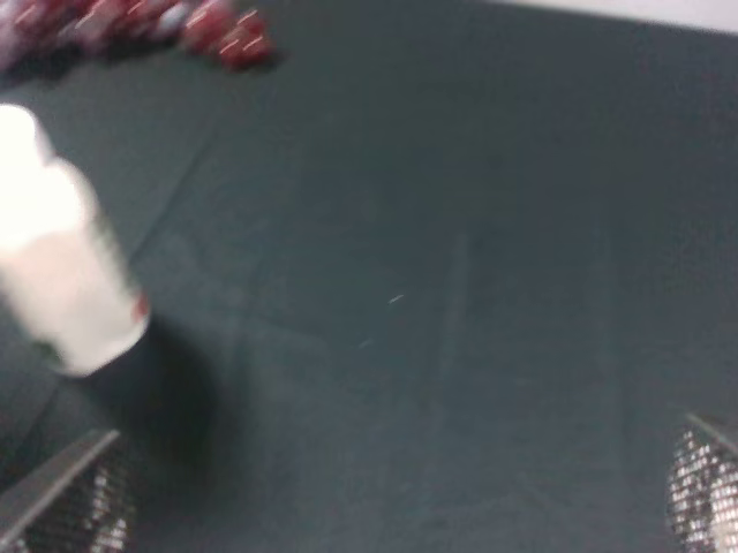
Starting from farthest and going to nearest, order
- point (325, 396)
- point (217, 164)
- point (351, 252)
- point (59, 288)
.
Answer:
1. point (217, 164)
2. point (351, 252)
3. point (325, 396)
4. point (59, 288)

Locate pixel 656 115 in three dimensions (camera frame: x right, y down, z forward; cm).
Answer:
(22.0, -12.5, 53.0)

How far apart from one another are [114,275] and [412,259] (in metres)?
0.18

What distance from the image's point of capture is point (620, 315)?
16.74 inches

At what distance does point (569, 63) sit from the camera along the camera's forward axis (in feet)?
1.86

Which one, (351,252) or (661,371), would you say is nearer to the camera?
(661,371)

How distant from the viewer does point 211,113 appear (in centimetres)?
53.8

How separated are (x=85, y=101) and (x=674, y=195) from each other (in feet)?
1.45

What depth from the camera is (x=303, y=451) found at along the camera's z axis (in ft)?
1.24

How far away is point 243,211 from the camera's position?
47.9 centimetres

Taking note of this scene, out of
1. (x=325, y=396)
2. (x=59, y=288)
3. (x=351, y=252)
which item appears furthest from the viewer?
(x=351, y=252)

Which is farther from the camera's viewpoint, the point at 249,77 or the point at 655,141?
the point at 249,77

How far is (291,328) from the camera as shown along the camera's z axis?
422 mm

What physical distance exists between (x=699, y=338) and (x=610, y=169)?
0.465 ft

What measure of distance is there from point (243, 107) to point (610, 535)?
0.39 m

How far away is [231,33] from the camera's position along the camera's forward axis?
0.56 meters

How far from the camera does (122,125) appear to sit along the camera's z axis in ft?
1.75

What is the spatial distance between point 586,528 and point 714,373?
0.12 metres

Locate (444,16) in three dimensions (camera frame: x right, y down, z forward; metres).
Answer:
(0.068, -0.230, 0.607)

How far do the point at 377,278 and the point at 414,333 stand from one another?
47mm

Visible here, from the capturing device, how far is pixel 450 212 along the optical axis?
0.48 m

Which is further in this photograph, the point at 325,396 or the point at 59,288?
the point at 325,396

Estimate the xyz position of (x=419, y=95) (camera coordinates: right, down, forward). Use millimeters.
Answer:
(42, -147, 548)
